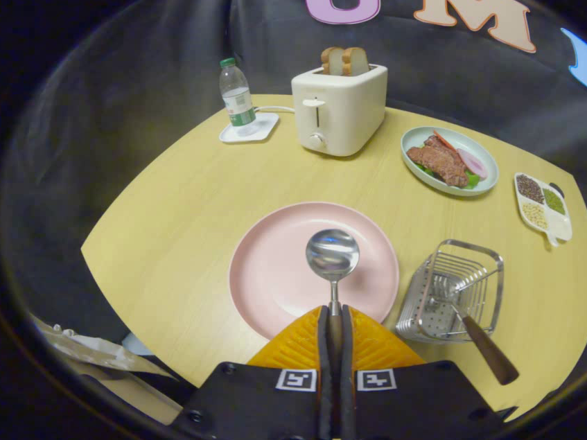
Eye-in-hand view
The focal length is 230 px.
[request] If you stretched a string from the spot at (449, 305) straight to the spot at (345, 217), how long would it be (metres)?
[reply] 0.194 metres.
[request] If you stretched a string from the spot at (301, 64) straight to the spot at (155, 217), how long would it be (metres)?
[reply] 0.681 metres.
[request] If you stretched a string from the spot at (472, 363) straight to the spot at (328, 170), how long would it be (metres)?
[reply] 0.425 metres.
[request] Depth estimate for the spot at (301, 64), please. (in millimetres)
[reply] 595 millimetres.
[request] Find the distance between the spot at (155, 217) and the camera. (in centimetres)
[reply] 41.8 centimetres.
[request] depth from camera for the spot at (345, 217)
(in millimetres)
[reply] 308 millimetres.
